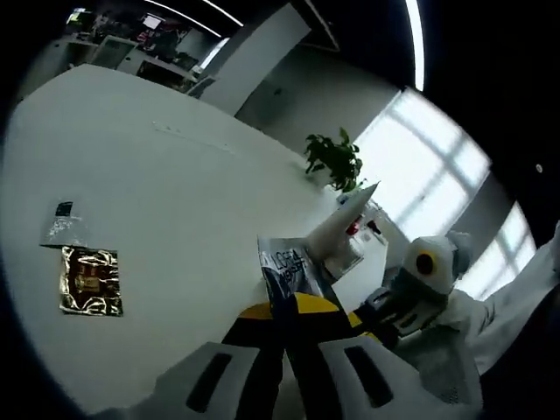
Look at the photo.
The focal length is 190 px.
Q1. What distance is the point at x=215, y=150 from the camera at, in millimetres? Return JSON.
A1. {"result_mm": 449}

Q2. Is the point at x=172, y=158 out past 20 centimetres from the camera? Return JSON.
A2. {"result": true}

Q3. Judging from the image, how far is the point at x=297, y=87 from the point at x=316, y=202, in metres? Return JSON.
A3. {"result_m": 3.031}

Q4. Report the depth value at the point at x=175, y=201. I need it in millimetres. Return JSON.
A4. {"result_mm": 225}

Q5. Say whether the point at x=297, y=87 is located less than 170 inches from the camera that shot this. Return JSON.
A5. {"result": true}

